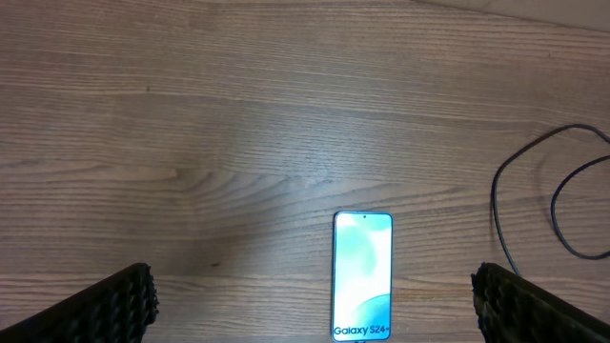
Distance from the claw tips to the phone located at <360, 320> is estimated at 0.325 m.
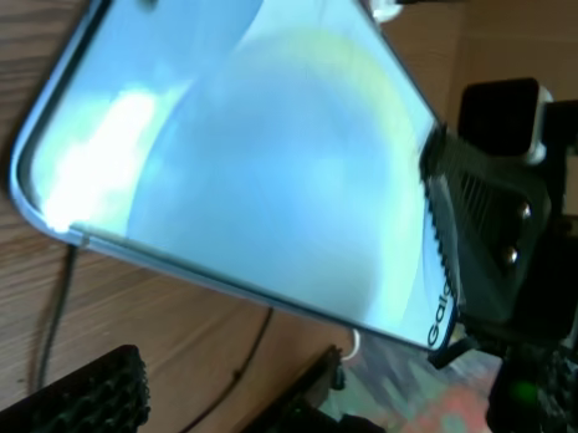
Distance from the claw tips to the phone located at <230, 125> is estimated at 0.059 m.
